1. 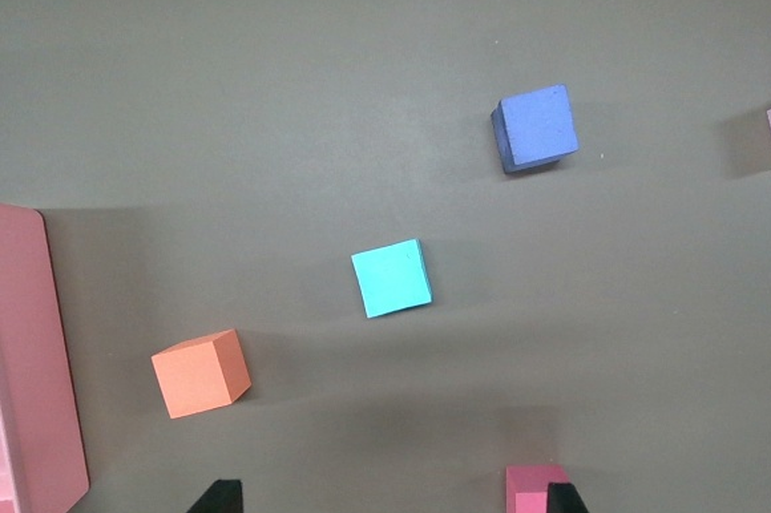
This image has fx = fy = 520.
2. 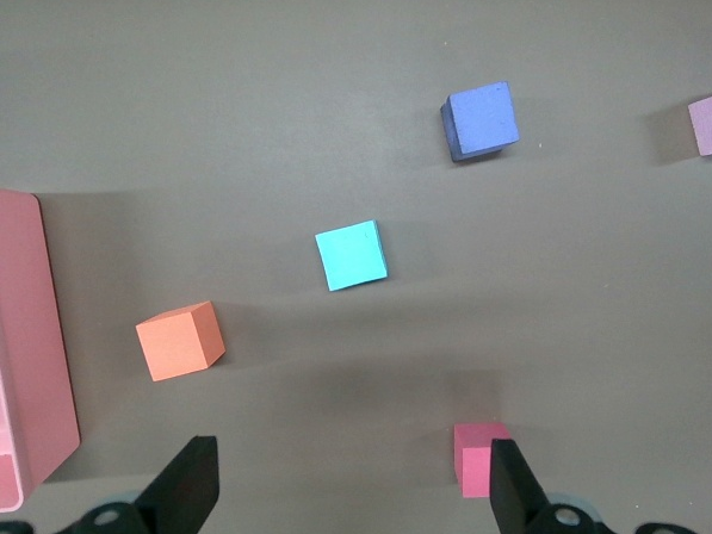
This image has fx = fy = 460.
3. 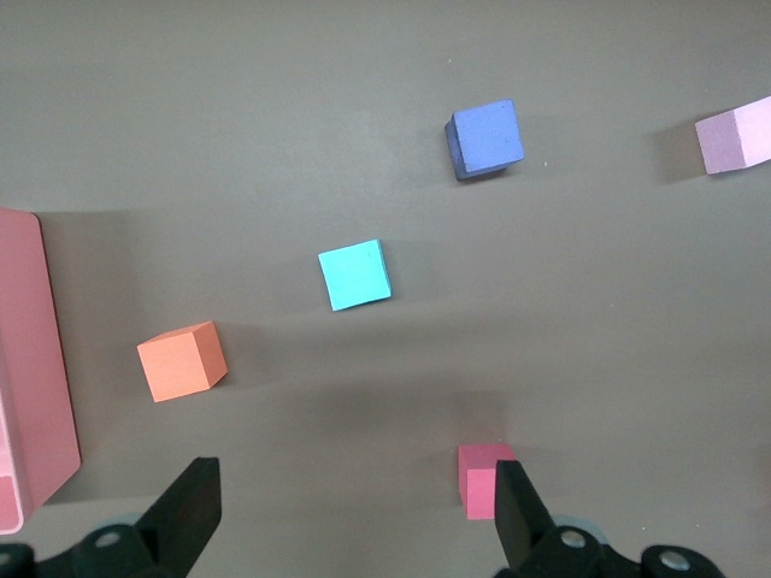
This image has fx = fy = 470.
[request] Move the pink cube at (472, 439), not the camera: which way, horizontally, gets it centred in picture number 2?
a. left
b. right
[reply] a
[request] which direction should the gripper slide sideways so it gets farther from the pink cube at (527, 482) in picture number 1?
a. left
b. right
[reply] a
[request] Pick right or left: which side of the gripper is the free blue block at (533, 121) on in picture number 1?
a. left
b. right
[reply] b
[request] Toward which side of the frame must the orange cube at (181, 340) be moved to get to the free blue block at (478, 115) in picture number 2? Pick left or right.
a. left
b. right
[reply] b
